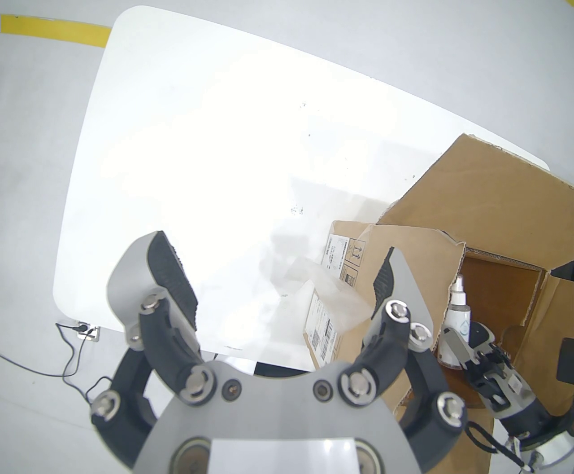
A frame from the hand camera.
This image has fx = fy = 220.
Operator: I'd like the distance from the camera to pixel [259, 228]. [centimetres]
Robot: Pixel [259, 228] sits about 40 cm away.
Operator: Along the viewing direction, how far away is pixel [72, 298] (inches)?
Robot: Roughly 15 in from the viewpoint.
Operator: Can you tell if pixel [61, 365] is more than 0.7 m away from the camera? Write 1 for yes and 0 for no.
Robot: 1
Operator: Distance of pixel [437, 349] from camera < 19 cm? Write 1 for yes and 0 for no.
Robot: 0
